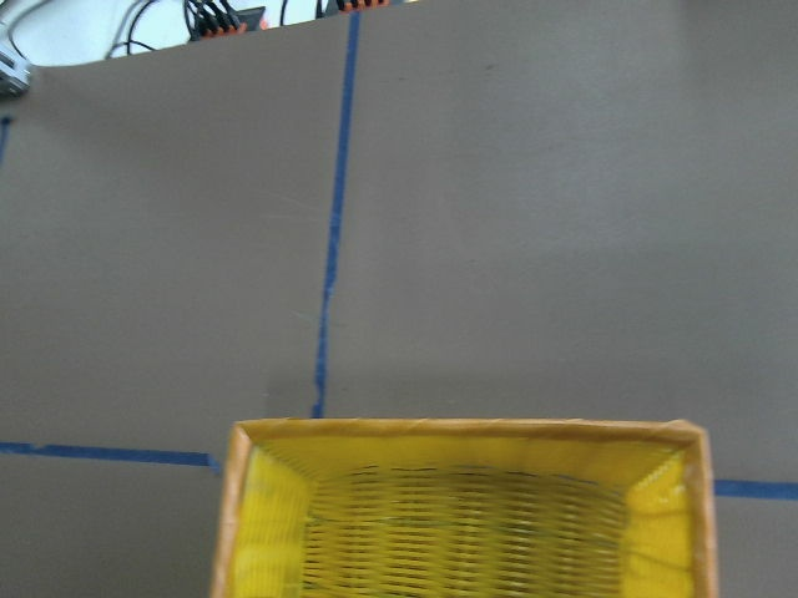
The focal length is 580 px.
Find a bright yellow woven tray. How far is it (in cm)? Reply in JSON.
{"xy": [342, 507], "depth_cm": 41.2}
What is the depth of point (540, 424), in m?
0.334
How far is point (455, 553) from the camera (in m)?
0.382
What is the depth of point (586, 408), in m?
0.393
